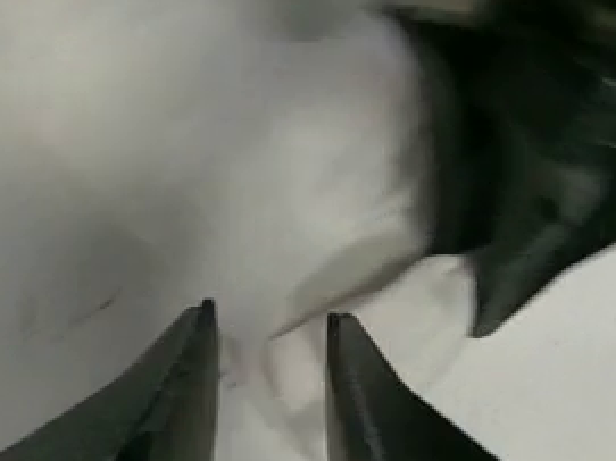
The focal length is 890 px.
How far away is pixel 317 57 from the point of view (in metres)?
0.249

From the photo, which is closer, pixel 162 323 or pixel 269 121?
pixel 162 323

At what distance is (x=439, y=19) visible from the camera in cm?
16.6

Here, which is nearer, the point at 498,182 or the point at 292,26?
the point at 498,182

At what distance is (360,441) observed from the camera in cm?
9.2

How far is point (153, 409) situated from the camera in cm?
9.9

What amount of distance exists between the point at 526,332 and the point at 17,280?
0.525 ft

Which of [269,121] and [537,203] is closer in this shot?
[537,203]

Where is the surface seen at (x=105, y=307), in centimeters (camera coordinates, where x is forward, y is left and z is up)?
(20.8, 4.7, -1.8)

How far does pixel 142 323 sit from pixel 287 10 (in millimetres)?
96

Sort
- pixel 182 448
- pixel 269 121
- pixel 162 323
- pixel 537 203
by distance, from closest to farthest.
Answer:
pixel 182 448
pixel 537 203
pixel 162 323
pixel 269 121

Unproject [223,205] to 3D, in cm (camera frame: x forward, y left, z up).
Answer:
(22.8, 2.2, 0.6)

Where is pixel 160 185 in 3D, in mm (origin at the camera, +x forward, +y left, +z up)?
(219, 36, 11)

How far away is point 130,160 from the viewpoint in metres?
0.216

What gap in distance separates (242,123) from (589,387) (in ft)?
0.495

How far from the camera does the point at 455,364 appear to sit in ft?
0.869

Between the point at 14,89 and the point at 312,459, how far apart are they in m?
0.119

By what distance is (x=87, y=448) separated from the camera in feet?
0.286

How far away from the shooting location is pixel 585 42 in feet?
0.476

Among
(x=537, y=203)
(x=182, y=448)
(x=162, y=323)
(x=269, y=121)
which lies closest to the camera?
(x=182, y=448)

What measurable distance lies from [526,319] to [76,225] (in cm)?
14.8

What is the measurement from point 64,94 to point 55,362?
62mm

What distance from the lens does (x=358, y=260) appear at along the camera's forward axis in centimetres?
24.9
